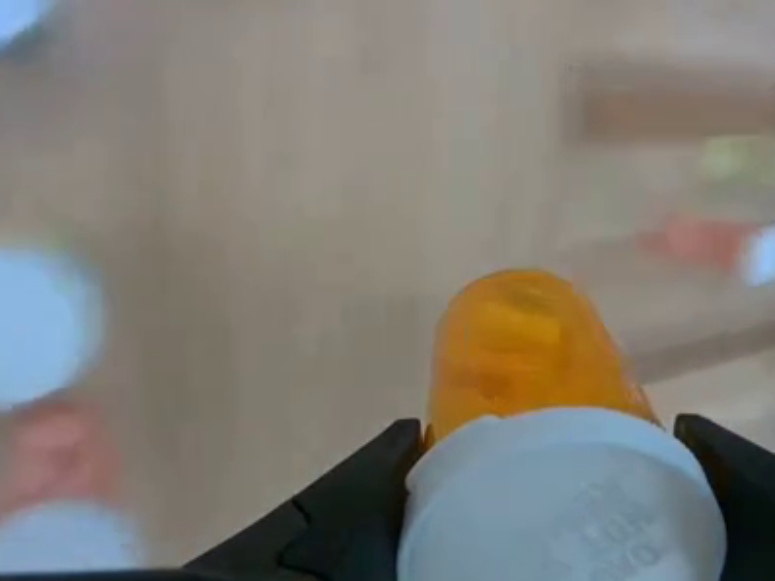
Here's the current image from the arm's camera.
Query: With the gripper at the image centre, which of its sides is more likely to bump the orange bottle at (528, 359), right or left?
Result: right
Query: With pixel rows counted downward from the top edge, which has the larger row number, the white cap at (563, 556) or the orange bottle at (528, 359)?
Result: the white cap
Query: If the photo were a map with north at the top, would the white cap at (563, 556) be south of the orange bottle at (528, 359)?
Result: yes
